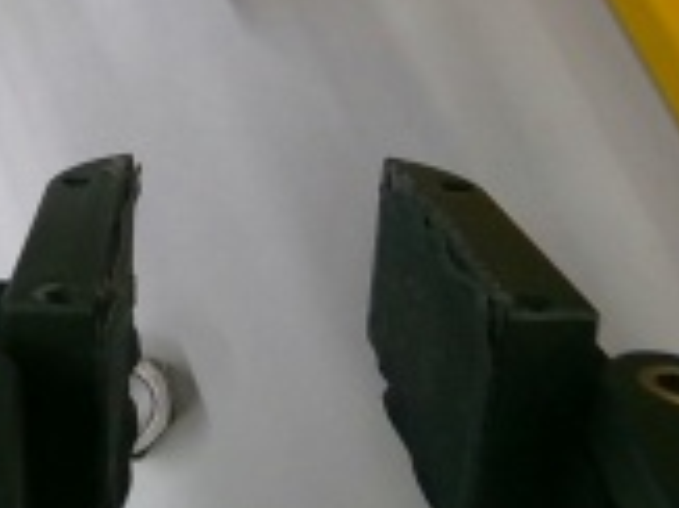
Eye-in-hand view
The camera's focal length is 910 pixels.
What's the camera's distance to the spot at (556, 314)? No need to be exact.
8 centimeters
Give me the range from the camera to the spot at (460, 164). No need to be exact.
21 centimeters
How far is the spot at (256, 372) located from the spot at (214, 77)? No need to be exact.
7 centimeters
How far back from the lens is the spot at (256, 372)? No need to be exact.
20 centimeters
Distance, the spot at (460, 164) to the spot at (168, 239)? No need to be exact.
7 centimeters
